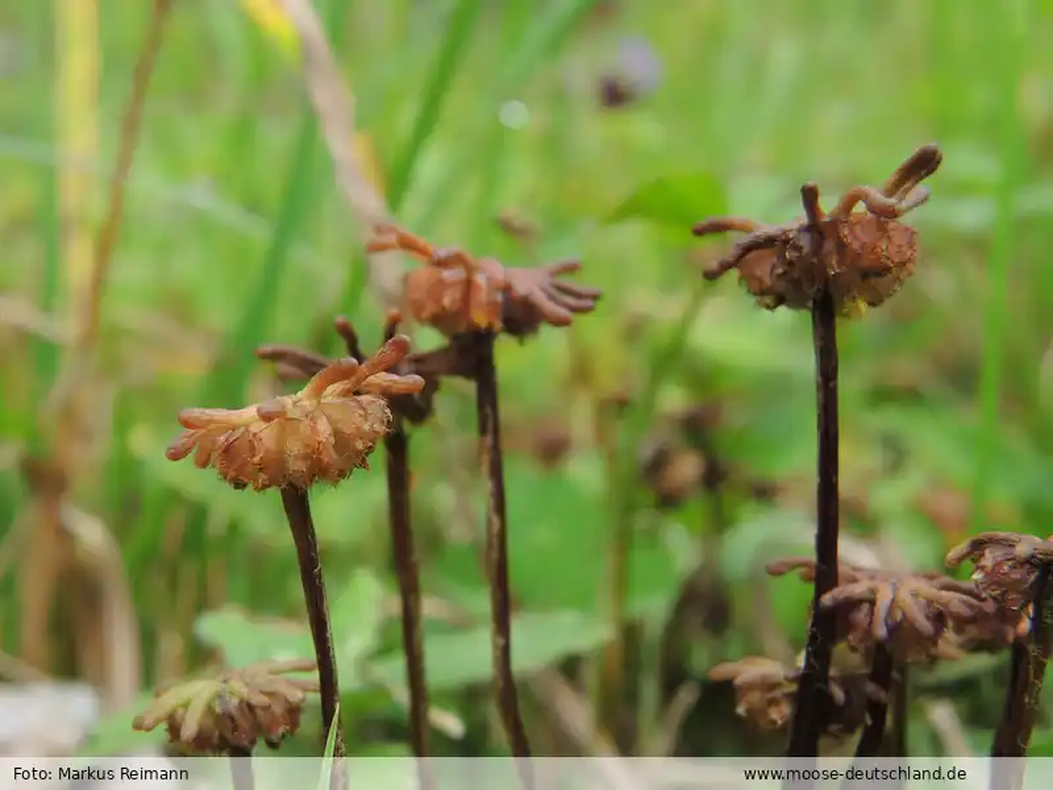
Question: The thin green stalk @ 632,504 and the dark brown stalk @ 823,540: which of them is farther from the lens? Use a full sentence.
Answer: Between the thin green stalk @ 632,504 and the dark brown stalk @ 823,540, the more distant from the lens is the thin green stalk.

